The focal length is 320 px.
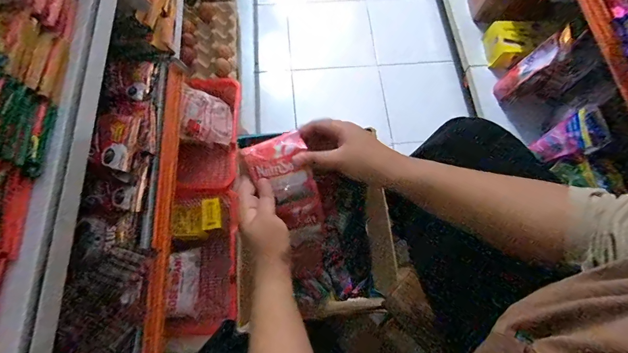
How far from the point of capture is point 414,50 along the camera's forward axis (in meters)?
1.173

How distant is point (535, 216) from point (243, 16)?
1.024 meters

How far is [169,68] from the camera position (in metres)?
0.600

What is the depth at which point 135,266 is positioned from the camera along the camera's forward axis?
0.451m

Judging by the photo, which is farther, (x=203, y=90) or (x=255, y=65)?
(x=255, y=65)

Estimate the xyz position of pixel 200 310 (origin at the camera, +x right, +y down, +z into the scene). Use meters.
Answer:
(-0.254, 0.299, 0.721)

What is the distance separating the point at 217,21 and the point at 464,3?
76.6 centimetres

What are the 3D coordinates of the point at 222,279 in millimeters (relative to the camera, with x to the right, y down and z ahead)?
(-223, 249, 786)

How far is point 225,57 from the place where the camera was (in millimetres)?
874

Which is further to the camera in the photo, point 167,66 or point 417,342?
point 167,66

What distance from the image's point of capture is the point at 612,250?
290 millimetres

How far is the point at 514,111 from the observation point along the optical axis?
907 millimetres

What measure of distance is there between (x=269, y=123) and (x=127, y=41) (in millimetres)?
796

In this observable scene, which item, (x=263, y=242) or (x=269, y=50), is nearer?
(x=263, y=242)

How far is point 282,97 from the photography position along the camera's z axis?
52.60 inches

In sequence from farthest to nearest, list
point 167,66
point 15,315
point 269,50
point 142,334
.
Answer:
point 269,50, point 167,66, point 142,334, point 15,315

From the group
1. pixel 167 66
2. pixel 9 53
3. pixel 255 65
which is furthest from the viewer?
pixel 255 65

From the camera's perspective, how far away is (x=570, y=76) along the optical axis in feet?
2.548

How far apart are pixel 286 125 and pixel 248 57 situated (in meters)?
0.366

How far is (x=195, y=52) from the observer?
88.3 centimetres

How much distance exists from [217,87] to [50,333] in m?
0.669

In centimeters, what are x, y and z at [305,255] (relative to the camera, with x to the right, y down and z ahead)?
(-2.2, 20.6, 84.2)

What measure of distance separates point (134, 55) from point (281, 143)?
13.67 inches
